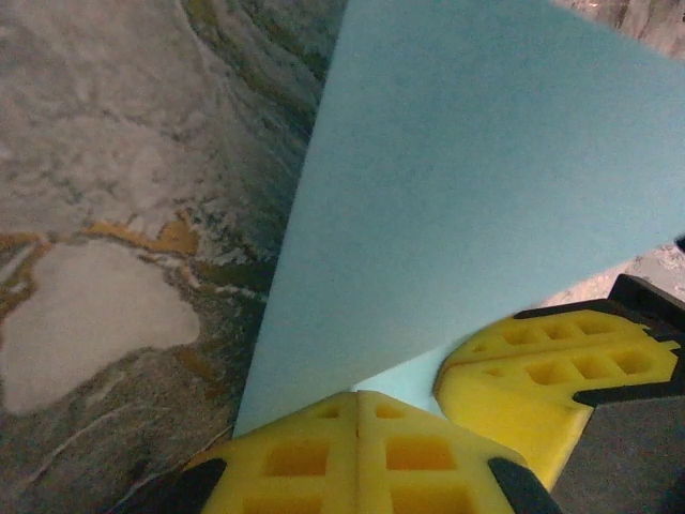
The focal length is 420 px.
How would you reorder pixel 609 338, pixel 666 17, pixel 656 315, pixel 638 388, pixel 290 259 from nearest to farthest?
pixel 290 259 → pixel 638 388 → pixel 609 338 → pixel 656 315 → pixel 666 17

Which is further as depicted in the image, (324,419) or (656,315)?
(656,315)

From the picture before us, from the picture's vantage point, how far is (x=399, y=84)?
67 millimetres

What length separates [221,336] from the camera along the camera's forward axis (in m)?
0.061

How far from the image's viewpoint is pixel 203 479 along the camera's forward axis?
0.193 ft

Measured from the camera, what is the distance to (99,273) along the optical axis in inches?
1.78

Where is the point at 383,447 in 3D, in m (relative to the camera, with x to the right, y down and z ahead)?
(0.006, 0.031, 0.068)

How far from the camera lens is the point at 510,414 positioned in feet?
0.369

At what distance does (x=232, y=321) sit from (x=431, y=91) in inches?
2.00

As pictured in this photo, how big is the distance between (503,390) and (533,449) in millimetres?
16

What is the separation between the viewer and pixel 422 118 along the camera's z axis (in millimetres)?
74

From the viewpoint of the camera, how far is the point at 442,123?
7.8 centimetres

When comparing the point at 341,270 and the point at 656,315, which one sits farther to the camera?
the point at 656,315

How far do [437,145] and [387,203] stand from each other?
16 mm

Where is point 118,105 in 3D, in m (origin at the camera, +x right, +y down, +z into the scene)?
(-0.023, -0.015, 0.042)

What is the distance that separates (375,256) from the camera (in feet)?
0.258

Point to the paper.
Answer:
(460,193)

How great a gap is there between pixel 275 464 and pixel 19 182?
0.056 meters
